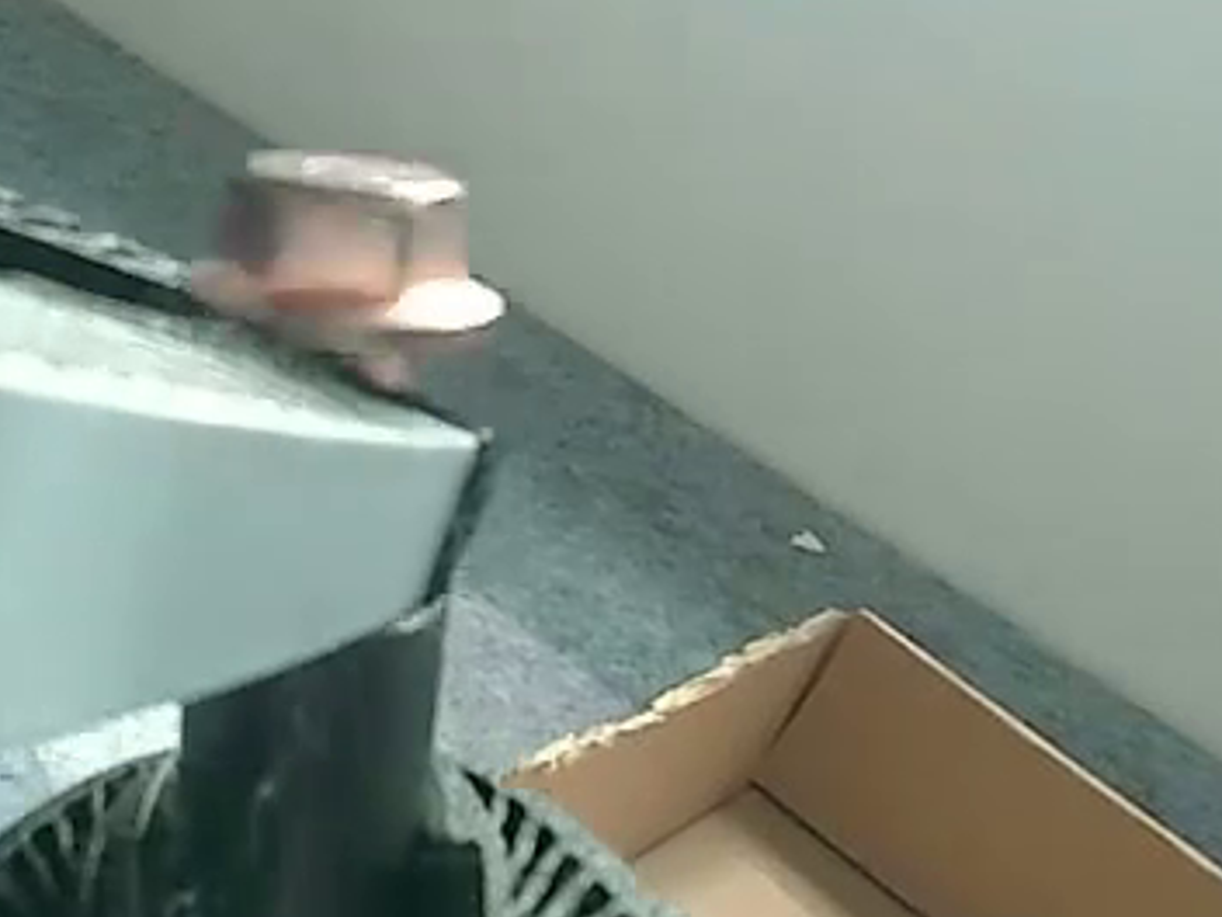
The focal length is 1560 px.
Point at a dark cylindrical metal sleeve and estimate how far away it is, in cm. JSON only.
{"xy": [307, 769], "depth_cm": 10.8}
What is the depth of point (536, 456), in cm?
46.1
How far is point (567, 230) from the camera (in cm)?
53.0
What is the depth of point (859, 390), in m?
0.483
